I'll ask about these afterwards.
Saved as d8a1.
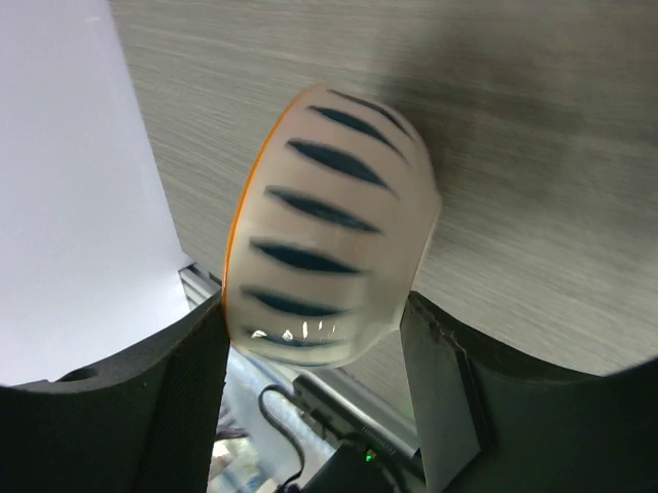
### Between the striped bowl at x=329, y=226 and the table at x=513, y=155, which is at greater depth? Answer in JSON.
{"estimate": "table"}

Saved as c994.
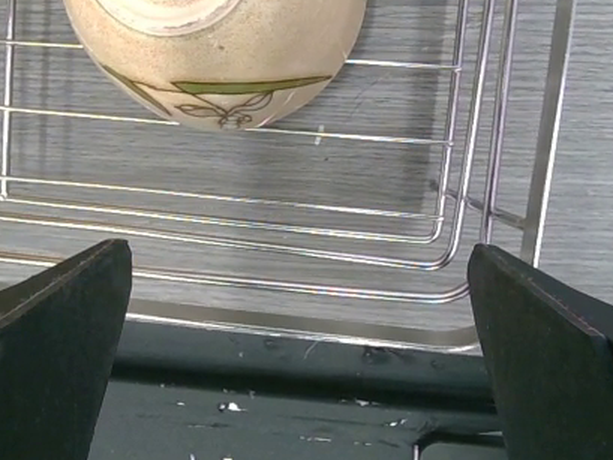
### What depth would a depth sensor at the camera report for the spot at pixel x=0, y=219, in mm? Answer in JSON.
{"estimate_mm": 293}

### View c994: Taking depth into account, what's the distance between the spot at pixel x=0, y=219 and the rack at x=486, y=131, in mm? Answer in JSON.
{"estimate_mm": 238}

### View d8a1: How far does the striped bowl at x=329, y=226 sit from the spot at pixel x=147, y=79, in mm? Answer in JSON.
{"estimate_mm": 291}

